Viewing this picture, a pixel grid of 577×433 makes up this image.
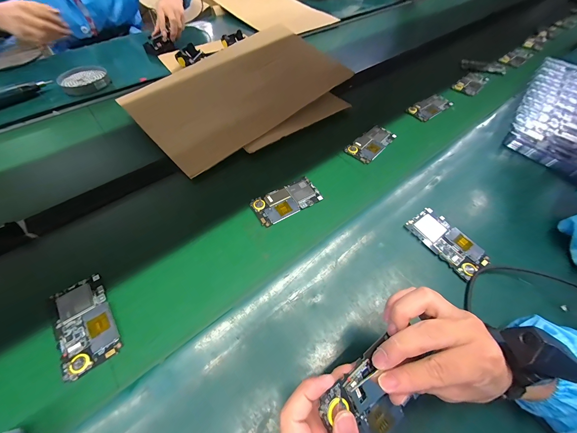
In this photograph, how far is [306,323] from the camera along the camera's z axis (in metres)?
0.343

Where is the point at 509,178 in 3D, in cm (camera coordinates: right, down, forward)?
(46.1, -7.9, 52.1)

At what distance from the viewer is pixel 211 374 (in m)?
0.302

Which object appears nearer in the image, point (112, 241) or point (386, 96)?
point (112, 241)

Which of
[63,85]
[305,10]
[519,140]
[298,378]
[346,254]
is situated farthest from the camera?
[305,10]

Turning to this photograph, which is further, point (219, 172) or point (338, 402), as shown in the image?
point (219, 172)

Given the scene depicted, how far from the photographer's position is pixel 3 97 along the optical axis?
0.588 metres

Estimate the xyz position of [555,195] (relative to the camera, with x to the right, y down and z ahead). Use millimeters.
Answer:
(513, -40, 480)

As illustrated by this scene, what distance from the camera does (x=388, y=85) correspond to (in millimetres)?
1008

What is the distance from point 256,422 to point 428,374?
19.9 centimetres

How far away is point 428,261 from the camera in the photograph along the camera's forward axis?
1.323 feet

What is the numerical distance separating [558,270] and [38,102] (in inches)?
45.98

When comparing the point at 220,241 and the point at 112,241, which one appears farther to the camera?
the point at 112,241

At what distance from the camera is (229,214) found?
2.185 ft

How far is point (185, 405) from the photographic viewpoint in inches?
11.23

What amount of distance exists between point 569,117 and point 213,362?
0.864 m

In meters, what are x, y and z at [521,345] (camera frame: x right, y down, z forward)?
(0.211, 0.116, 0.227)

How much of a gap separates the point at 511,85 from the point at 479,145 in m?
0.328

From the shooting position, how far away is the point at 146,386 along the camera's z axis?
29.2 centimetres

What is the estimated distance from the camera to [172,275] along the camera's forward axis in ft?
1.229

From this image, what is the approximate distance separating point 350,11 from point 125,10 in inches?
37.63

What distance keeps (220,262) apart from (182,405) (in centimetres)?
18.9

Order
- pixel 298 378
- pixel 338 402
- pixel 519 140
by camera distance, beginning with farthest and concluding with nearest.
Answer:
pixel 519 140 → pixel 298 378 → pixel 338 402
